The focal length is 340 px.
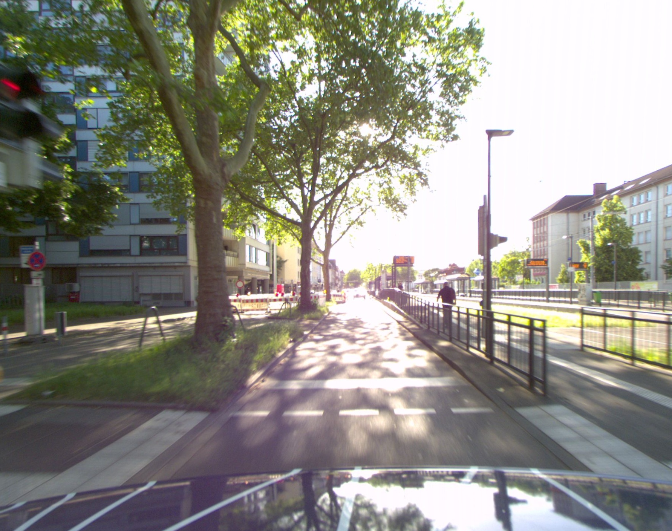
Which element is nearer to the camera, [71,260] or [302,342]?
[302,342]

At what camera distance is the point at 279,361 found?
25.4 ft

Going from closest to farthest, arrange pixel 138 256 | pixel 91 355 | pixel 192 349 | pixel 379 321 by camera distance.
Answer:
pixel 192 349 → pixel 91 355 → pixel 379 321 → pixel 138 256

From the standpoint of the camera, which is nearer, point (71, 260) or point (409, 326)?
point (409, 326)

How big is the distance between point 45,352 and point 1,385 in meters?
4.30

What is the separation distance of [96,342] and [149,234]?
70.7 ft

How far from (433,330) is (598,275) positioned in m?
50.7

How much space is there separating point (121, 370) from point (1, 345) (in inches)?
333

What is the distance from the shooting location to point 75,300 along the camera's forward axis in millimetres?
31188

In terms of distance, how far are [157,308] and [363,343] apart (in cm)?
2551

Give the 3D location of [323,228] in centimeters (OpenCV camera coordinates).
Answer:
(-103, -333, 3228)

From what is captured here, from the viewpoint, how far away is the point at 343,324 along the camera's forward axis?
16199 millimetres

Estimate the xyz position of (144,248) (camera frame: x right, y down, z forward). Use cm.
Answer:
(-1675, -132, 3163)

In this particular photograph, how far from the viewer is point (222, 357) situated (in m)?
6.76

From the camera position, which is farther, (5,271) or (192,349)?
(5,271)

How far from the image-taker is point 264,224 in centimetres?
3664

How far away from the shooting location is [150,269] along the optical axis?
31.1 meters

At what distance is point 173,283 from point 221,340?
26330mm

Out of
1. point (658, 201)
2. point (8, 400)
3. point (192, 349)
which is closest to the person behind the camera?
point (8, 400)

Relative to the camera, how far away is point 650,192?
176 ft

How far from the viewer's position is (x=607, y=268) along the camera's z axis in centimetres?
4730

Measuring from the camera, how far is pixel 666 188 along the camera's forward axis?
4892 cm

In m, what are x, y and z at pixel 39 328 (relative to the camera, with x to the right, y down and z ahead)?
(-9.96, 2.19, 12.13)
